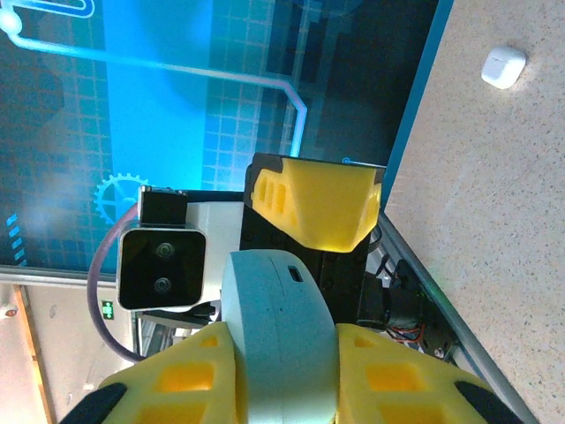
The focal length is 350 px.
In this photo, of the spot at pixel (269, 355) and the spot at pixel (74, 223), the one closer to the camera is the spot at pixel (269, 355).
The spot at pixel (179, 144) is at a depth of 735mm.
The distance from the camera to the spot at pixel (312, 197) is 114mm.
Relative to the camera, the spot at pixel (375, 98) sits at a depth of 720mm.
Measured point to point, the spot at pixel (350, 286) and the spot at pixel (74, 223) are 812mm apart.
The scene depth at the spot at pixel (350, 286) is 182mm.
